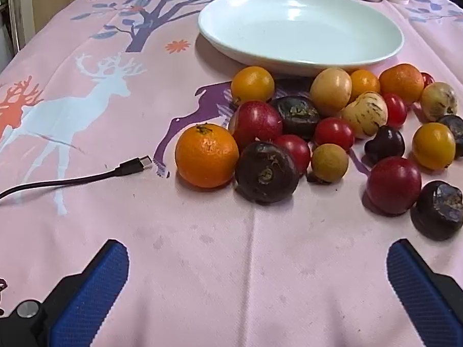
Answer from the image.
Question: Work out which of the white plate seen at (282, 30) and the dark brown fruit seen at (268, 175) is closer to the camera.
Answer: the dark brown fruit

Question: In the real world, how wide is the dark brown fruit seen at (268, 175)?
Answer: 4.1 centimetres

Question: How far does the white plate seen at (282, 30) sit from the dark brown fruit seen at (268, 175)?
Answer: 26.8 centimetres

